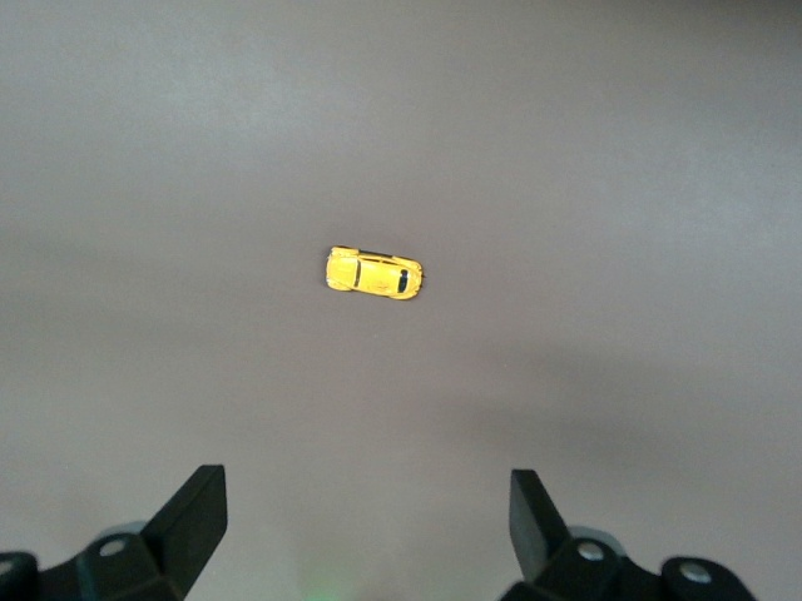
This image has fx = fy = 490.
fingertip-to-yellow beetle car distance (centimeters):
37.9
